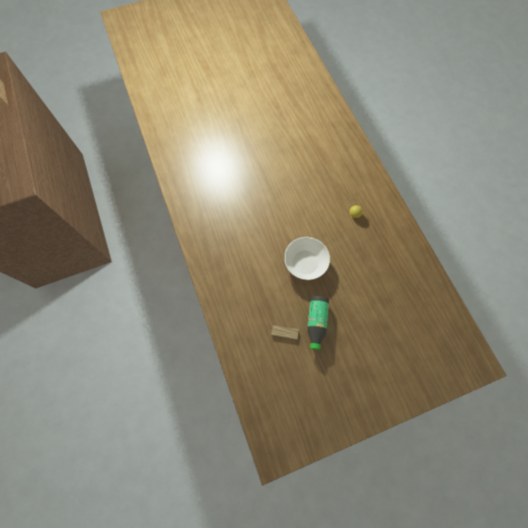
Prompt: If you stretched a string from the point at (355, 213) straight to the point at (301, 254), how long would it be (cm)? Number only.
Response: 23.1

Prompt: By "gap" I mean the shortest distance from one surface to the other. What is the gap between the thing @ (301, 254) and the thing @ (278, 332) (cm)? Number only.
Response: 15.6

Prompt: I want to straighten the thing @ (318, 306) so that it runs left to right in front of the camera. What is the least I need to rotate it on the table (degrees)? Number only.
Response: 82

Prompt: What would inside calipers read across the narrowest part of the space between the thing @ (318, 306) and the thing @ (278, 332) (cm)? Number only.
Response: 2.8

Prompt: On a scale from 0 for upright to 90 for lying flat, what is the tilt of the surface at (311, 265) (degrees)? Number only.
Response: 89

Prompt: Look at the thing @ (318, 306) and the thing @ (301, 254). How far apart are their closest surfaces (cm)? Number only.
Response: 5.4

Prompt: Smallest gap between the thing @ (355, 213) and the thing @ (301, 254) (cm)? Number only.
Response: 15.9

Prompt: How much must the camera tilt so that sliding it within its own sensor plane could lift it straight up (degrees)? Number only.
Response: 70

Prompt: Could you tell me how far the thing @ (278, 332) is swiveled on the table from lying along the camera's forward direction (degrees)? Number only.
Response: 81

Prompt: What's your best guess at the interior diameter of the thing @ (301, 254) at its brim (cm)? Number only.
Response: 14.1

